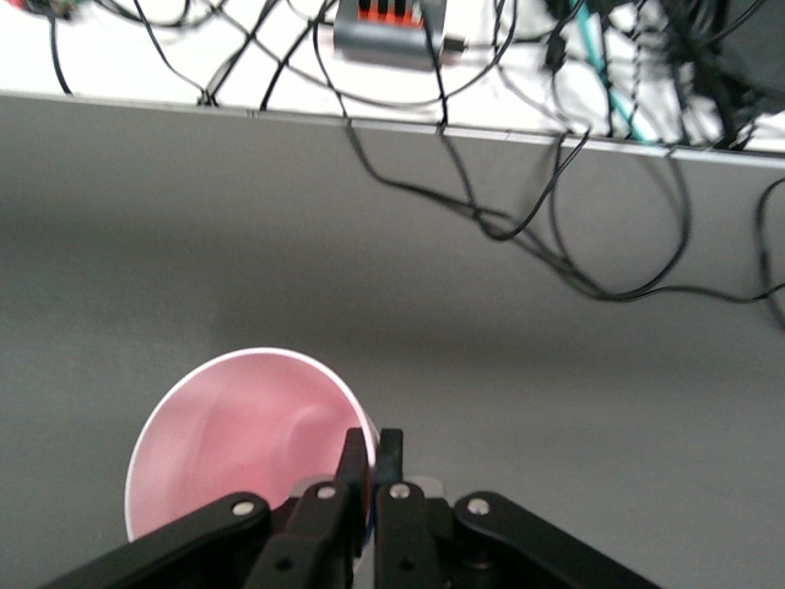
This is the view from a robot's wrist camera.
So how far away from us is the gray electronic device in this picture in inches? 15.6
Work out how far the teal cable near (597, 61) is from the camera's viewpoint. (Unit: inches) 16.6
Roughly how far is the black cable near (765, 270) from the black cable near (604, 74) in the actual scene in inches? 8.6
